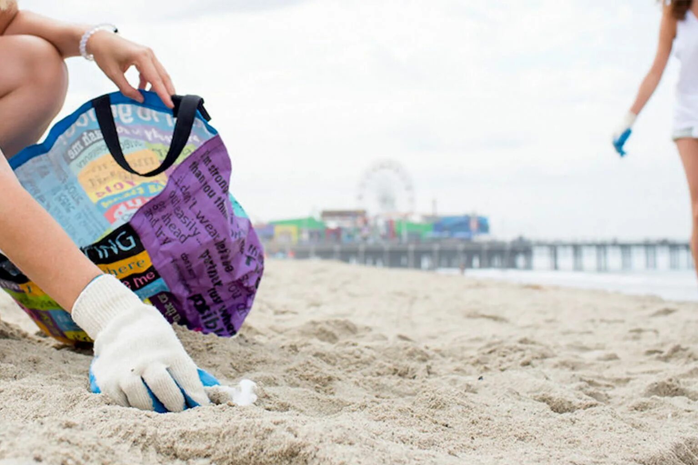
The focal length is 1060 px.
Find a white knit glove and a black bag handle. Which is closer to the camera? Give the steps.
White knit glove: pixel (135, 348), depth ≈ 120.0 cm
Black bag handle: pixel (176, 141), depth ≈ 148.6 cm
Depths: 120.0 < 148.6
Closer to the camera: white knit glove
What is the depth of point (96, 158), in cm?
153.8
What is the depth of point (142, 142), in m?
1.548
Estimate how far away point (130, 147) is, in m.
1.543
